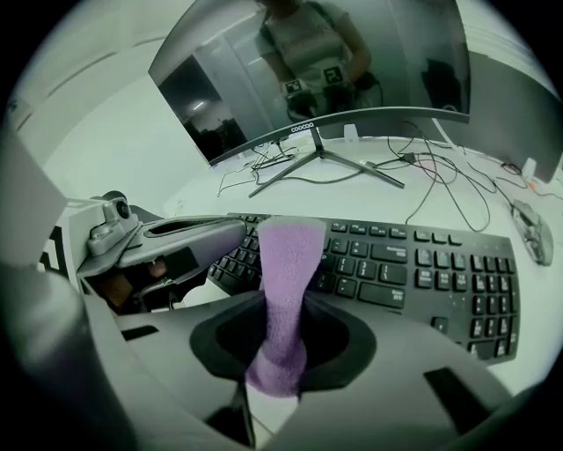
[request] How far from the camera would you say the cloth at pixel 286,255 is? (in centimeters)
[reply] 9.6 centimeters
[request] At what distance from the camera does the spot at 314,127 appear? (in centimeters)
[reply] 20.6 centimeters
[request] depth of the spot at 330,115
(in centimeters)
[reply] 18.2 centimeters
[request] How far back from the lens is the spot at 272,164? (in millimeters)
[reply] 446 millimeters
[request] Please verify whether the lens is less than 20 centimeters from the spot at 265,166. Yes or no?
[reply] no
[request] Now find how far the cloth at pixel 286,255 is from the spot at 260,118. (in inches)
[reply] 10.8 inches
